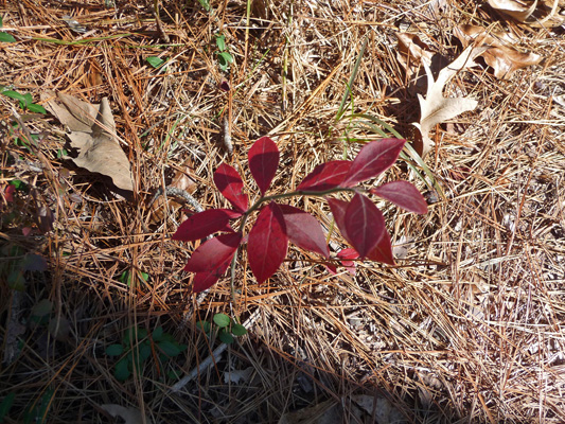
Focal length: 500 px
longest extent of the twig on ground at (x=210, y=358) - 8 centimeters
the dead leaf fragment at (x=440, y=103) overall length - 10 centimeters
the dead leaf fragment at (x=440, y=103) grip opening - 4 centimeters
deeper object, the twig on ground at (x=210, y=358) vs the dead leaf fragment at (x=440, y=103) - the dead leaf fragment
distance the red leaved seedling at (x=296, y=219) to the dead leaf fragment at (x=440, y=103) - 20 centimeters
the green grass blade at (x=351, y=83) depth value - 40 centimeters
